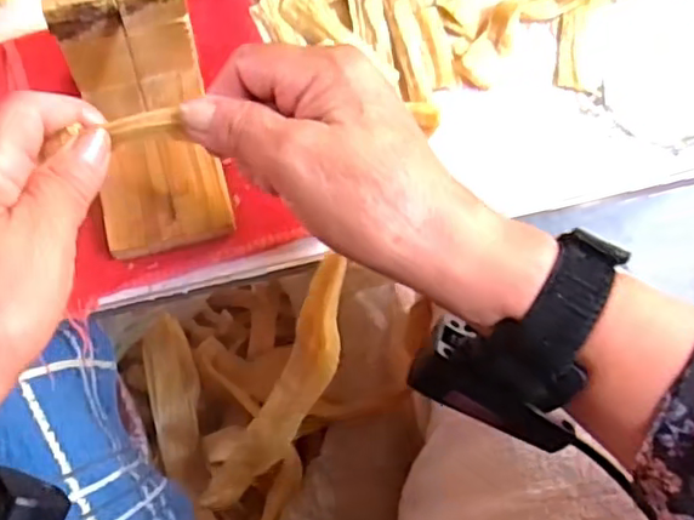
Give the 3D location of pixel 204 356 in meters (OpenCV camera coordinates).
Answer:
(-0.113, 0.077, 0.578)

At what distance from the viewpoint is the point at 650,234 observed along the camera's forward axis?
0.93m

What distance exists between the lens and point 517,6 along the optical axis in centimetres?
40.9

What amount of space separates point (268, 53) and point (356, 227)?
77mm

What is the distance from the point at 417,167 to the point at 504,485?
0.631 feet

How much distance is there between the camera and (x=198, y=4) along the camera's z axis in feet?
1.31

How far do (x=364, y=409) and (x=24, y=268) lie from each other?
0.34 meters

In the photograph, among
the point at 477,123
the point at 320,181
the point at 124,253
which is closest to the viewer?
the point at 320,181

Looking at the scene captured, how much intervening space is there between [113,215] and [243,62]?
0.11 m

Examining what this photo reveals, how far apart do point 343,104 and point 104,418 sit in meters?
0.27

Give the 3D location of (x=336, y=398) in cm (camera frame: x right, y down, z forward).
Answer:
(-0.8, 10.3, 54.8)

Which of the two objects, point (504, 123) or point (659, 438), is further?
point (504, 123)

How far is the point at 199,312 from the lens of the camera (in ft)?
2.10

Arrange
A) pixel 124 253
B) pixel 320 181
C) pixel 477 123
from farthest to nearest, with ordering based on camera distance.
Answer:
1. pixel 477 123
2. pixel 124 253
3. pixel 320 181

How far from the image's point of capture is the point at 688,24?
42.8 centimetres

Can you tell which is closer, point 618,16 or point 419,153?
point 419,153

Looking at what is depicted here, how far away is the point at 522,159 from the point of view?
0.39m

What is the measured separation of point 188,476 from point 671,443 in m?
0.37

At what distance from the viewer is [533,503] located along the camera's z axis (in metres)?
0.37

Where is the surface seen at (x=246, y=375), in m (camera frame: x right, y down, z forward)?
(-0.080, 0.092, 0.583)

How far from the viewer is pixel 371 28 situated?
0.40 metres

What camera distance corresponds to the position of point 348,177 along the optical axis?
253mm

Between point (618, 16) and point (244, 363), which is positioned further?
point (244, 363)
